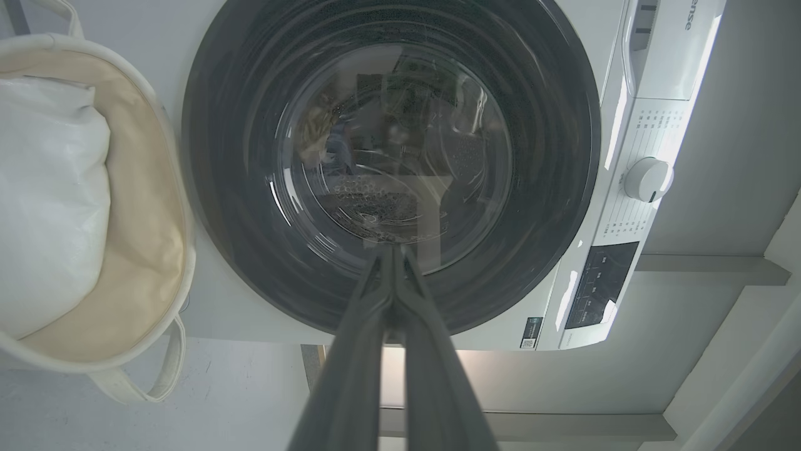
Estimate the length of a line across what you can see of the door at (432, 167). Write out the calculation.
Actual size ≈ 47.8 cm
Endpoints: (185, 167), (596, 167)
Size in pixels = 596 - 185 = 411 px
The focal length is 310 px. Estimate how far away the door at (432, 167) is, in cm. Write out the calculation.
Depth = focal length * actual size / size in pixels = 310 * 47.8 / 411 = 36.1 cm
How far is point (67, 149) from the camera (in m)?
0.341
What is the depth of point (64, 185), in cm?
34.7
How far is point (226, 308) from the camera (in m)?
0.523
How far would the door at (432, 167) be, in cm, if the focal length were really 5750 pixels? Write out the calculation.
Depth = focal length * actual size / size in pixels = 5750 * 47.8 / 411 = 668.7 cm
